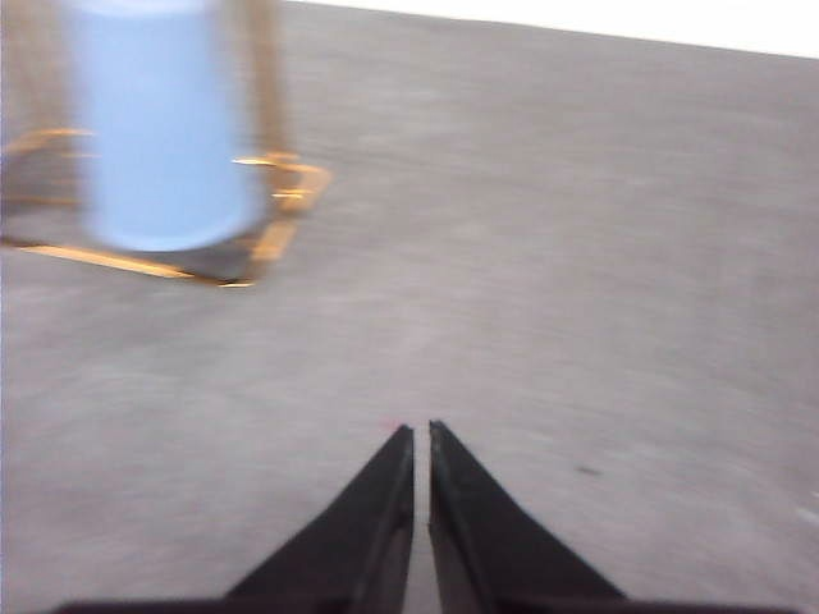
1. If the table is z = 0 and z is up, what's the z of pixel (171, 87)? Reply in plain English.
Its height is 4.6 inches.
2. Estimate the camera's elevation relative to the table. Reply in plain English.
It's 9.2 inches up.
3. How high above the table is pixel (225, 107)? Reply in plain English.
Its height is 3.8 inches.
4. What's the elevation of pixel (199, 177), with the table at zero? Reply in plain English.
Its height is 2.9 inches.
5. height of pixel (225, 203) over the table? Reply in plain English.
Its height is 2.2 inches.
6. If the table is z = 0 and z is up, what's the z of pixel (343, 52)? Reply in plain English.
It's 0.0 inches up.
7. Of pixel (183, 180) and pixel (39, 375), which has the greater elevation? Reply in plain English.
Pixel (183, 180) is higher.
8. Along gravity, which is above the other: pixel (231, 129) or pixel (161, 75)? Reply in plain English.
It's pixel (161, 75).
